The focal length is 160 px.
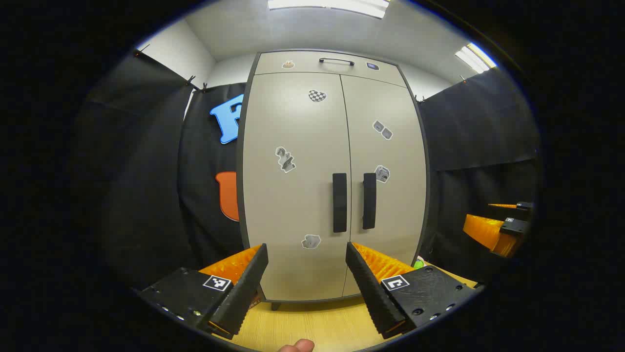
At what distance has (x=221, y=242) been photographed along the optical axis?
2.168 ft

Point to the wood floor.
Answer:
[312, 328]

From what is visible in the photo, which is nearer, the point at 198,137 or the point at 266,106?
the point at 266,106

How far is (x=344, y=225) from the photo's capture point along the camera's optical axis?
30.7cm

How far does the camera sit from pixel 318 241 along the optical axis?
33.1 cm

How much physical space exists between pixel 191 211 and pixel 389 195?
0.881 metres

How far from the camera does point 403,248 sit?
0.347 meters

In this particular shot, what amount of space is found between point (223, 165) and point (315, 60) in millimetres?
683

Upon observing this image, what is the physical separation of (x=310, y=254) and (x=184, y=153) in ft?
2.745

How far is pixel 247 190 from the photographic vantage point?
317 mm

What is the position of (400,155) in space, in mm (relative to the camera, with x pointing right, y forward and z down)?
(225, 347, -65)

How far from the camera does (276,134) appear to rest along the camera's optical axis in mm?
323

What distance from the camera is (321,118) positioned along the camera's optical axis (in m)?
0.332

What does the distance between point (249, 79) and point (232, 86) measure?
27.25 inches

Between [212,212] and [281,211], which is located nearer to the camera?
[281,211]

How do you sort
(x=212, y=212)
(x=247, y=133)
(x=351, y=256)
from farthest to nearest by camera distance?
1. (x=212, y=212)
2. (x=247, y=133)
3. (x=351, y=256)

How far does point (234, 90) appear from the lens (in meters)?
0.767

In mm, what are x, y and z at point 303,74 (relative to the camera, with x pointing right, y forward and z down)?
(-22, 332, -315)
